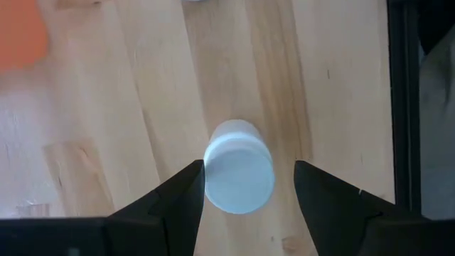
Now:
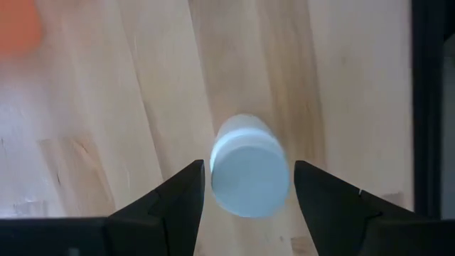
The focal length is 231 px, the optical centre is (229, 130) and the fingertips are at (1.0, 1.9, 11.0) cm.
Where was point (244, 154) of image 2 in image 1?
[234, 156]
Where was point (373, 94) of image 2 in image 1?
[355, 99]
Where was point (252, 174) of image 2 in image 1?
[242, 175]
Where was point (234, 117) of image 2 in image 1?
[226, 122]
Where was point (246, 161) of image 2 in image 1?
[236, 163]
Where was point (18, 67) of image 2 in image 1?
[23, 76]
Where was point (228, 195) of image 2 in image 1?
[220, 194]
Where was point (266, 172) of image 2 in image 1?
[255, 173]
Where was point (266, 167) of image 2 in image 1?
[254, 169]
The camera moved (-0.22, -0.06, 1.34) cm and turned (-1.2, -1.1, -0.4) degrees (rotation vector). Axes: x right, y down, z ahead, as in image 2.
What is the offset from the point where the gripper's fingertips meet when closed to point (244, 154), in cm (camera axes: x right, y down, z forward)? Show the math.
Match in image 1: (234, 156)
Lens distortion: small
With the camera's turn undone = (234, 156) rotated by (1.2, 1.1, 0.4) degrees = (238, 151)
Parallax in x = 238 - 244 = -6 px, too small to triangulate
Estimated depth ≈ 11.9 cm
Right of the camera = (x - centre x) × depth / focal length = (244 - 229) × 11.9 / 231 = 0.8 cm
Down from the camera = (y - centre y) × depth / focal length = (154 - 130) × 11.9 / 231 = 1.2 cm
Offset = (right, down, depth) - fingertips = (0.8, 1.2, 11.9) - (1.0, 1.9, 11.0) = (-0.2, -0.7, 0.9) cm
Between the fingers? maybe
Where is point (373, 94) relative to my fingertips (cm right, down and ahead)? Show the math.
Match in image 1: (355, 99)
Lens distortion: small
With the camera's turn undone = (355, 99) rotated by (1.2, 1.1, 0.4) degrees = (361, 95)
Parallax in x = 361 - 373 = -12 px
Pixels from centre = 361 - 229 = 132 px
Depth = (focal length × move right - pixels from centre × move ahead) / parallax = (231 × (-0.22) - 132 × 1.34) / (-12) = (-50.82 - 176.88) / (-12) = -227.7 / (-12) = 19.0 cm
Right of the camera ≈ 12.0 cm
Down from the camera ≈ -3.0 cm
Offset = (right, down, depth) - fingertips = (12.0, -3.0, 19.0) - (1.0, 1.9, 11.0) = (11.0, -4.9, 8.0) cm
Between the fingers? no
